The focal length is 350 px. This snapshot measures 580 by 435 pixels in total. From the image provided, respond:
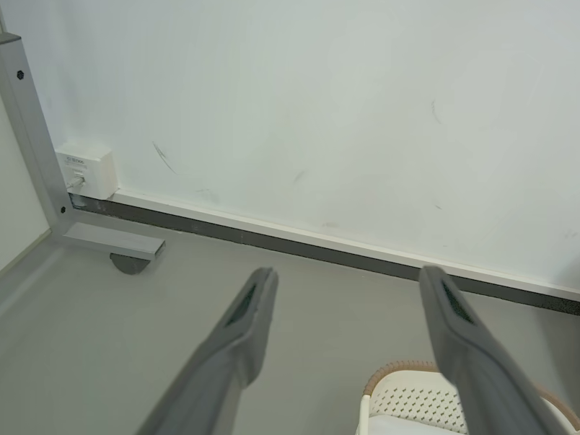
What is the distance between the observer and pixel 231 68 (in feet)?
1.989

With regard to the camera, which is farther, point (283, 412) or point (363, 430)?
point (283, 412)

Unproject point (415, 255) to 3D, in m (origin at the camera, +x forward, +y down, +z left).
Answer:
(0.733, 0.082, -0.270)

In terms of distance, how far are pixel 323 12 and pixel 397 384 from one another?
0.535 metres

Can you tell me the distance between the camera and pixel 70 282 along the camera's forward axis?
672 millimetres

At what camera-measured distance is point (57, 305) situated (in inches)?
24.82

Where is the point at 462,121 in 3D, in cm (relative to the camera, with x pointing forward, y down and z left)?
(56.7, -16.1, -28.5)

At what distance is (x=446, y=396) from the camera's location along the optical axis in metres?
0.444

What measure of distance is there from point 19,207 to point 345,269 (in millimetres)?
578

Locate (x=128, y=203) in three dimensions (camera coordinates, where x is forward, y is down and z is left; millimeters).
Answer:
(783, -26, 330)

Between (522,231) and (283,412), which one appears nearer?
(283,412)

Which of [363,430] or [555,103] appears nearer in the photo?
[363,430]

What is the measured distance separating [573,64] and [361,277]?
52.7 cm

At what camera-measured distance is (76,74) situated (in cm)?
66.7

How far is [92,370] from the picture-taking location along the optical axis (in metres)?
0.543

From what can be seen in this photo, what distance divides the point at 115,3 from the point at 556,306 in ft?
3.381

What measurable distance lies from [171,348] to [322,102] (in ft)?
1.549

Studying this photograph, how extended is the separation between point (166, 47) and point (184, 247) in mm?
371

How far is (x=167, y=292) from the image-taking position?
0.672 metres

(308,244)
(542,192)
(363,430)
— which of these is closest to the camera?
(363,430)

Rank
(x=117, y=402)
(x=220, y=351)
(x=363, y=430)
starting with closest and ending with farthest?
1. (x=220, y=351)
2. (x=363, y=430)
3. (x=117, y=402)

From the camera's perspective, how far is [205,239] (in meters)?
0.796

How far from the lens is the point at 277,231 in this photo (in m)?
0.757
